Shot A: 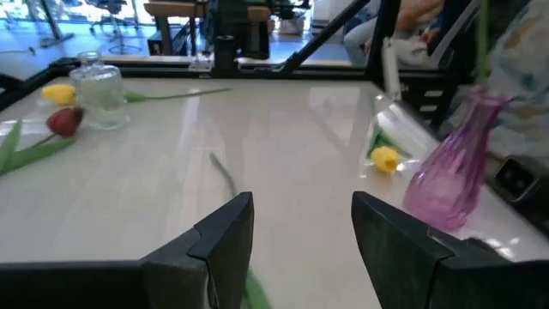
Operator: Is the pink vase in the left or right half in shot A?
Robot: Right.
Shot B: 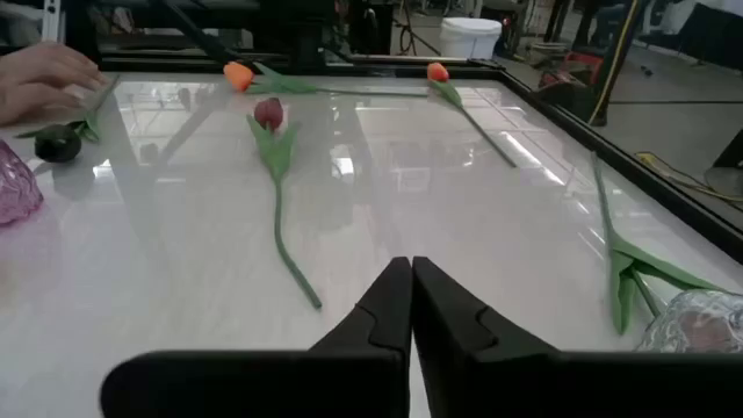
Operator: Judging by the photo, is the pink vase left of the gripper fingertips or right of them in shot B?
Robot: Left.
